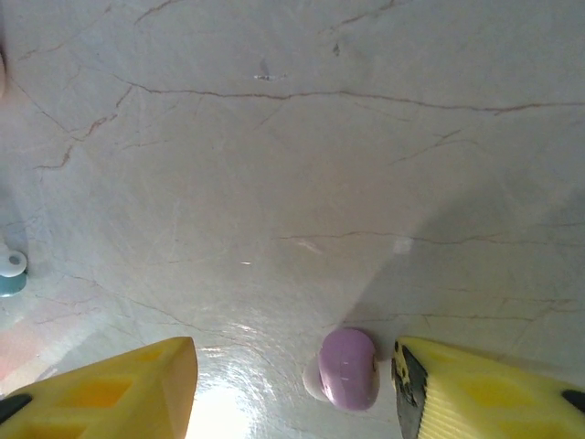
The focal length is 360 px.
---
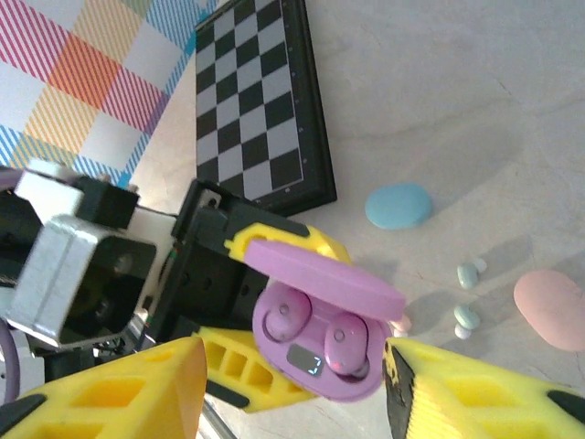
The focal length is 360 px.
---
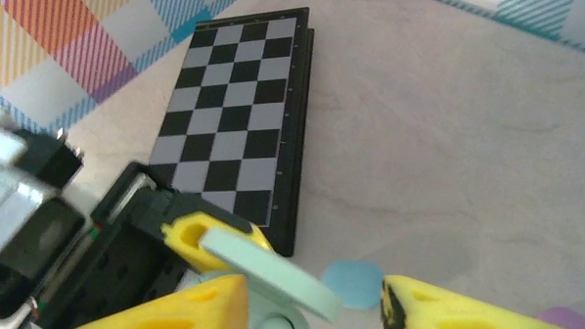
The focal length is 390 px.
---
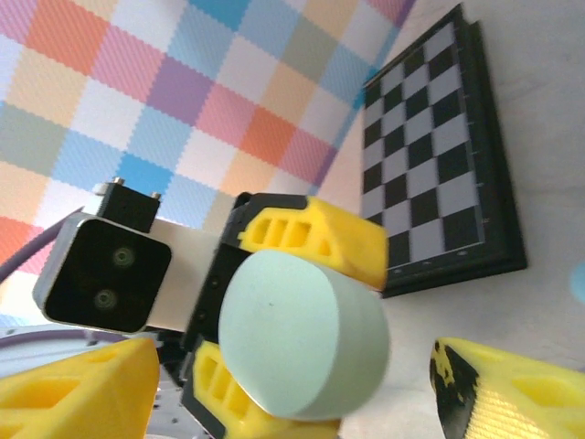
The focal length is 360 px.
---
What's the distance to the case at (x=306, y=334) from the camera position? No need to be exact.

around 0.09 meters

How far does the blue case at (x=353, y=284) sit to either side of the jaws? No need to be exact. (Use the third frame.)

right: 0.04 meters

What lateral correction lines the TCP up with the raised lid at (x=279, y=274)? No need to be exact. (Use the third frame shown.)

left: 0.01 meters

